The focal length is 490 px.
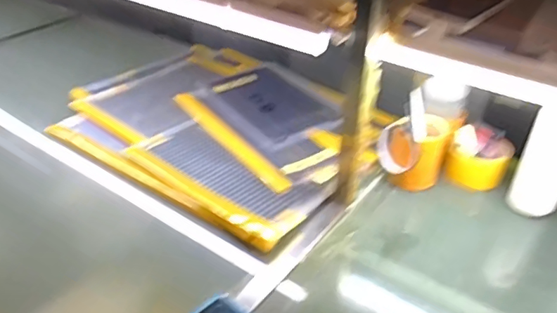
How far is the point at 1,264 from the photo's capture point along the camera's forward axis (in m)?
0.72

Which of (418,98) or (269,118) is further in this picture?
(269,118)

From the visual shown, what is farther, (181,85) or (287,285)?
(181,85)

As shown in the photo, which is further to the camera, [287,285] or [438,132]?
[438,132]

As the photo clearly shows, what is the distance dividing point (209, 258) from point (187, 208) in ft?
0.35

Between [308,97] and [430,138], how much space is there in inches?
12.48

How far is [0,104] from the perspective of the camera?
4.218 ft

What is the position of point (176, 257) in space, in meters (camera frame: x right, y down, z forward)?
(-0.149, 0.147, 0.701)

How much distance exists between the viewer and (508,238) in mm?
822

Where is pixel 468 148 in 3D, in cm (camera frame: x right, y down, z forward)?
(32.4, -1.3, 84.6)

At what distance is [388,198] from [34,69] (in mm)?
1042

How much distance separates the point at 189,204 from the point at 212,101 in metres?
0.33

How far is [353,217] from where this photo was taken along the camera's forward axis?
783 millimetres

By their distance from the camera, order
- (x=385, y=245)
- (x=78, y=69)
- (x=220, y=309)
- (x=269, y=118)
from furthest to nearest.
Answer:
(x=78, y=69) → (x=269, y=118) → (x=385, y=245) → (x=220, y=309)

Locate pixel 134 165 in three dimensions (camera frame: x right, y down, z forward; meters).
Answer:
(-0.258, 0.017, 0.864)

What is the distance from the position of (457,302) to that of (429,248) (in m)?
0.10

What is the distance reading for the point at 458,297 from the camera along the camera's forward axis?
0.66 meters

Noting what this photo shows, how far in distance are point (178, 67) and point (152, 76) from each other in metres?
0.07

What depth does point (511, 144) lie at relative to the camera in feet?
2.74

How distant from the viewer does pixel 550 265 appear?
2.588 feet

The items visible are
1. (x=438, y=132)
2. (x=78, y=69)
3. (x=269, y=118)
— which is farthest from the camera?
(x=78, y=69)

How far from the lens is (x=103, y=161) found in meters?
0.88

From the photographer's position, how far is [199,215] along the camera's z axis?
2.475 ft
